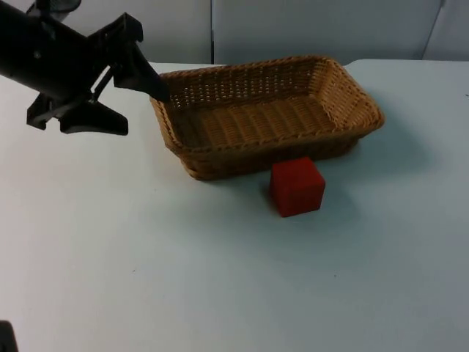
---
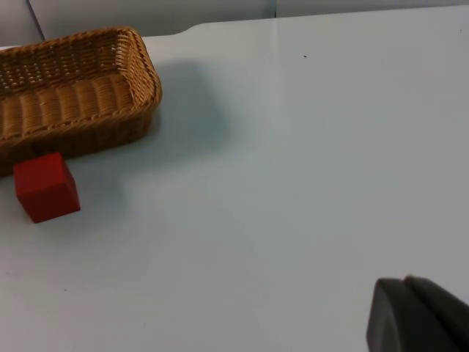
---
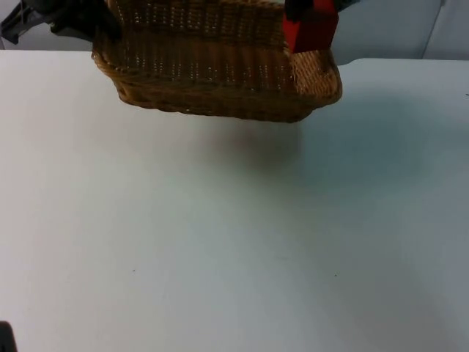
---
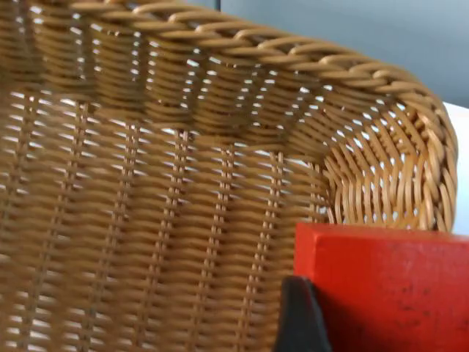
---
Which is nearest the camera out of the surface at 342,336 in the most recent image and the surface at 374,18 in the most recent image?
surface at 342,336 in the most recent image
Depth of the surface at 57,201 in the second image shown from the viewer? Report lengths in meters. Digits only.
0.476
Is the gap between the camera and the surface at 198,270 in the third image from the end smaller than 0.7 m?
Yes.
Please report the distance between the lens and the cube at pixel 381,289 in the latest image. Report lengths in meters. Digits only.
0.111
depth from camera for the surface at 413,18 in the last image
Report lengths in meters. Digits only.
0.364
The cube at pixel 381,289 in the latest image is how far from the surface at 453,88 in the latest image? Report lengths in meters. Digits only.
0.357
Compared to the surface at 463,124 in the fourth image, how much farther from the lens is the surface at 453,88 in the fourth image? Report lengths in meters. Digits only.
0.057
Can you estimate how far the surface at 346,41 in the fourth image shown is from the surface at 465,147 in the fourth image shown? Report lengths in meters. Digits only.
0.136
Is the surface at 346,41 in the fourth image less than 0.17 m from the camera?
No.
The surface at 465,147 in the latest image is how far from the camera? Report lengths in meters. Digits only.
0.344
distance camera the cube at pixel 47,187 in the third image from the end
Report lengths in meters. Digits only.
0.458
